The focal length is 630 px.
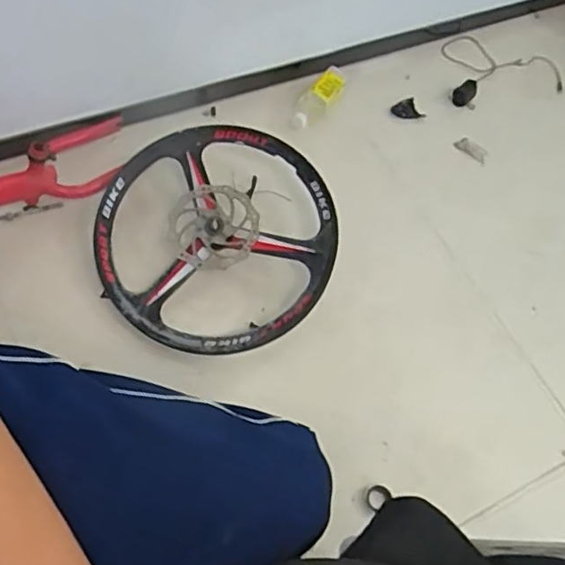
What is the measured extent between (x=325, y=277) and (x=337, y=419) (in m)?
0.243

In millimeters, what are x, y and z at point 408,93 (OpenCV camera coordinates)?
(280, -422, 1434)

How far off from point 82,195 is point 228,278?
29.7cm

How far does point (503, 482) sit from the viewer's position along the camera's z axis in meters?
1.031

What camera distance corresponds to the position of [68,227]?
1.103 meters

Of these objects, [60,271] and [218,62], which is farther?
[218,62]

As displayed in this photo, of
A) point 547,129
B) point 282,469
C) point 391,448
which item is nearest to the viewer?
point 282,469

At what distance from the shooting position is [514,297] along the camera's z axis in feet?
4.129

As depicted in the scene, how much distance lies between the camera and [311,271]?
1.058 metres

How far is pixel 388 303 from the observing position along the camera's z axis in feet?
3.983

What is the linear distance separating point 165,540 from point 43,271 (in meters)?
0.746

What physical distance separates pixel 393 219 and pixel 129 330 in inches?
23.14

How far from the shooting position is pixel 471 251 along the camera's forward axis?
1303 millimetres

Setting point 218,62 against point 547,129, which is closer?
point 218,62

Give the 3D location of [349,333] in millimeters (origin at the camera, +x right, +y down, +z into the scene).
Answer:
(124, 93, 1166)

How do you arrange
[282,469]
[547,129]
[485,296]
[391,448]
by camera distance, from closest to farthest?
[282,469] < [391,448] < [485,296] < [547,129]

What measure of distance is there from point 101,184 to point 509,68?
104.3 centimetres

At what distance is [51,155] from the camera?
1.037m

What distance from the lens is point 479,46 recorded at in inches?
60.76

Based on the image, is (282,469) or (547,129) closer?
(282,469)

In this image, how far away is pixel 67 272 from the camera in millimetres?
1086

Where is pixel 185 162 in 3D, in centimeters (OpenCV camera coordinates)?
(-17.4, -21.5, 112.1)

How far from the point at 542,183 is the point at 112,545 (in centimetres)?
128.1
